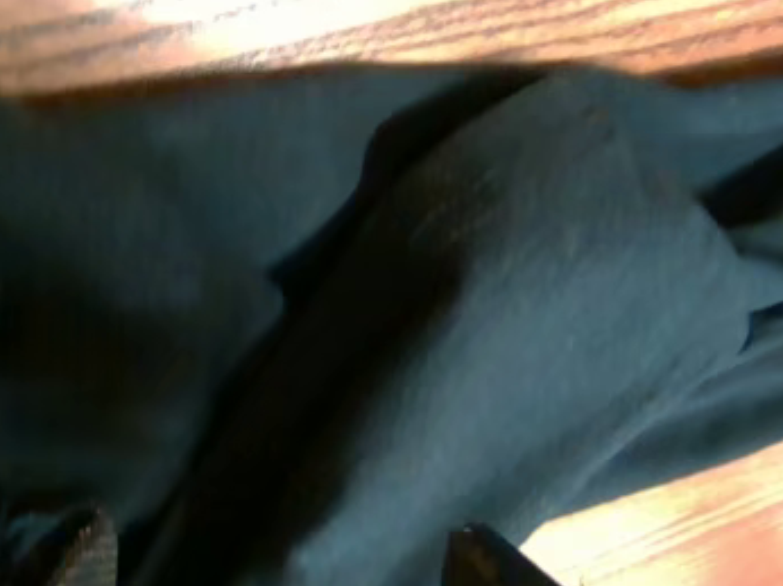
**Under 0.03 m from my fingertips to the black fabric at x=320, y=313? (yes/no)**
No.

